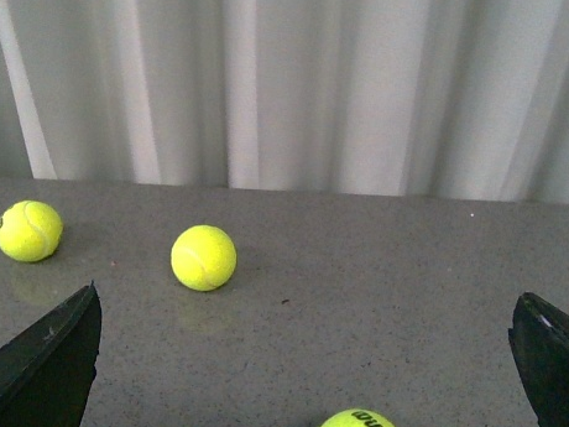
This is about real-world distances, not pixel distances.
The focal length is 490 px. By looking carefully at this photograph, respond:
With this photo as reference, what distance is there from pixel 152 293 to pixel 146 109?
265mm

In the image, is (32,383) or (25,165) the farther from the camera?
(25,165)

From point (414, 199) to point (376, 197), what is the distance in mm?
55

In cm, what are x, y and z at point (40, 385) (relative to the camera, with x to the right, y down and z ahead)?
(-3.9, 2.7, 7.6)

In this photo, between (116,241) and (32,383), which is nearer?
(32,383)

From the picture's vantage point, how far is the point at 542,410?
0.306ft

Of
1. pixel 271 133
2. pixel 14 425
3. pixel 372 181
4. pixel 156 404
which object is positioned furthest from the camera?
pixel 372 181

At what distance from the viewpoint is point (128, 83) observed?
640mm

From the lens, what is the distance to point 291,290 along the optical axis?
21.06 inches

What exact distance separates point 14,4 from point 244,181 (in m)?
0.37

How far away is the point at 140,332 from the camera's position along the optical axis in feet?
1.56

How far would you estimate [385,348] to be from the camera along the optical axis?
18.52 inches

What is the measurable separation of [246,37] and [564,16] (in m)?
0.38

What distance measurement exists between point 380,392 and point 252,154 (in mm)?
369

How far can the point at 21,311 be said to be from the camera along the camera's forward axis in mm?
491

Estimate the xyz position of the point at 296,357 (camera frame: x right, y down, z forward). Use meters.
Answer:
(0.010, 0.131, 0.456)

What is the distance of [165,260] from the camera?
22.46 inches

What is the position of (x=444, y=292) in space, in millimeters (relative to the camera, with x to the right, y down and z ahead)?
(172, 85, 542)

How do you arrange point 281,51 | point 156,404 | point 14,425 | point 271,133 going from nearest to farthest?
point 14,425
point 156,404
point 281,51
point 271,133

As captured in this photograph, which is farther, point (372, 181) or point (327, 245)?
point (372, 181)

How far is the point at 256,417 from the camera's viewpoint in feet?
1.31

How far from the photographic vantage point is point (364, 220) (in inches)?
26.08

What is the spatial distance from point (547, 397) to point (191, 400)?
1.198ft
